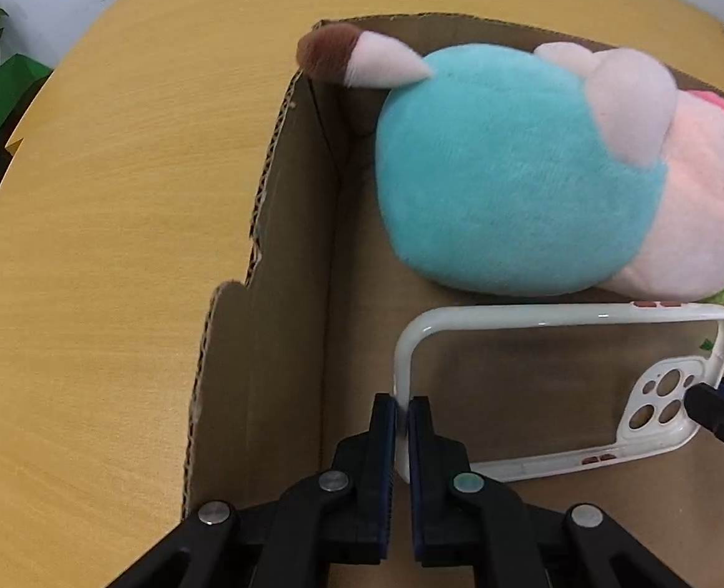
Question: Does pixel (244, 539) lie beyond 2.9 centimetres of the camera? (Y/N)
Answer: Y

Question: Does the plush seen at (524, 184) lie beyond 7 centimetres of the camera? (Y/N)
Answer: Y

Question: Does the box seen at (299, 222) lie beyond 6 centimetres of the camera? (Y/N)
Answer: Y

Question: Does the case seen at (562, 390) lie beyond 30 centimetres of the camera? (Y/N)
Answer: N

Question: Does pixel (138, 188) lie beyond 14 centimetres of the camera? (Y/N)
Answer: Y

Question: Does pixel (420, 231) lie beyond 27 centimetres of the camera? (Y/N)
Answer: N

